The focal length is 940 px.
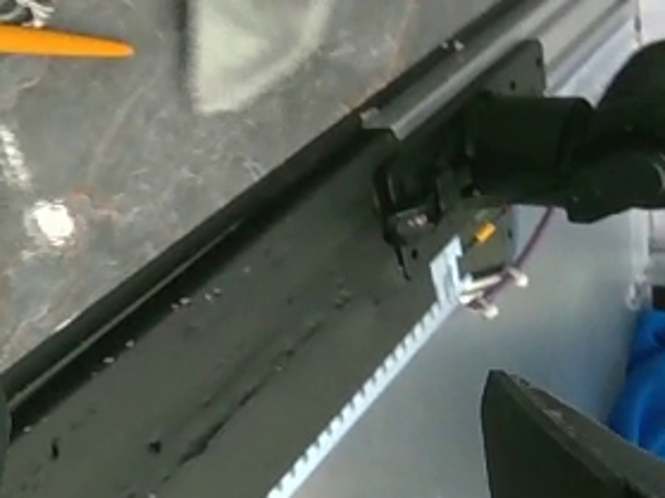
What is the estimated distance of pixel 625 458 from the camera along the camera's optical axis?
11.0 centimetres

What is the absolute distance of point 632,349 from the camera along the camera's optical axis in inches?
34.24

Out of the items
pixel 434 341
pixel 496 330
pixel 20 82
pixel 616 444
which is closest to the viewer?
pixel 616 444

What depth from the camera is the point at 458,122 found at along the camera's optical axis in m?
0.534

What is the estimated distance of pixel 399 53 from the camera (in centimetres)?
49.7

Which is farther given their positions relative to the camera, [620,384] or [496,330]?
[620,384]

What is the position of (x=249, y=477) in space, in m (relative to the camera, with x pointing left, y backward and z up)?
(0.039, -0.423, -0.105)

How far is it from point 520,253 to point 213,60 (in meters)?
0.319

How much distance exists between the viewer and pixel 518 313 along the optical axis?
657mm

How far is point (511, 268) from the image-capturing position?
0.617 metres

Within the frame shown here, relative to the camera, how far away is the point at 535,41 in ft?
2.001

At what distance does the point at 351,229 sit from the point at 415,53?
108 millimetres

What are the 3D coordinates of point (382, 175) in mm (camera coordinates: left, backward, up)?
(-25, -485, 38)

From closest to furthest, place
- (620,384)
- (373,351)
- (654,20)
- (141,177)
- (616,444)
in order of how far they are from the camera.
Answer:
(616,444), (141,177), (373,351), (654,20), (620,384)

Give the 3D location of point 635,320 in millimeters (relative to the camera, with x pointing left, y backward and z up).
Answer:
(-274, -874, -66)

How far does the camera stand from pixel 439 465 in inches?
22.98

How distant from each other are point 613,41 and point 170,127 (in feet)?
1.610

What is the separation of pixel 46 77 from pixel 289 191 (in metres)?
0.151

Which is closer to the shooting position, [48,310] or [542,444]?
[542,444]

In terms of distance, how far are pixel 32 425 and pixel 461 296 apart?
317mm

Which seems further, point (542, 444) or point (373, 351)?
point (373, 351)

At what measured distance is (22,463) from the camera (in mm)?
319

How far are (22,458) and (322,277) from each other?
0.183 meters
